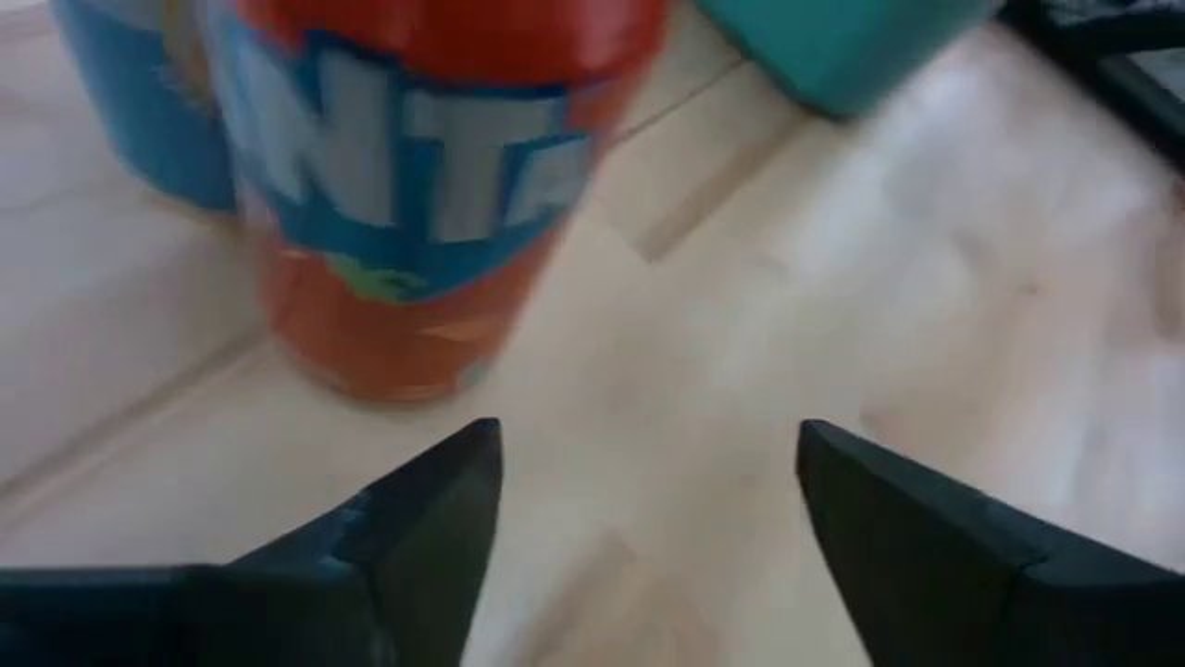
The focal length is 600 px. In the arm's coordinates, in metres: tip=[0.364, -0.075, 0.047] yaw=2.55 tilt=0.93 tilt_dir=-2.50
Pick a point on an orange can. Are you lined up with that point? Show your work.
Orange can: at (432, 186)
Spot straight below the gripper: (548, 514)
Offset right in the picture ≈ -0.047 m
Offset up in the picture ≈ 0.023 m
Picture right, in the arm's axes = (cos(yaw), sin(yaw)) = (cos(2.55), sin(2.55)) = (-0.830, 0.558)
Picture up, in the arm's axes = (-sin(yaw), cos(yaw)) = (-0.558, -0.830)
Move = offset right × picture right + offset up × picture up = -0.047 × (-0.830, 0.558) + 0.023 × (-0.558, -0.830) = (0.026, -0.045) m
Goal = tip + move = (0.364, -0.075) + (0.026, -0.045) = (0.390, -0.120) m
Length of the move = √(0.026² + (-0.045)²) = 0.052 m
Lined up (within 0.02 m)? 0.052 ≥ 0.02, so no
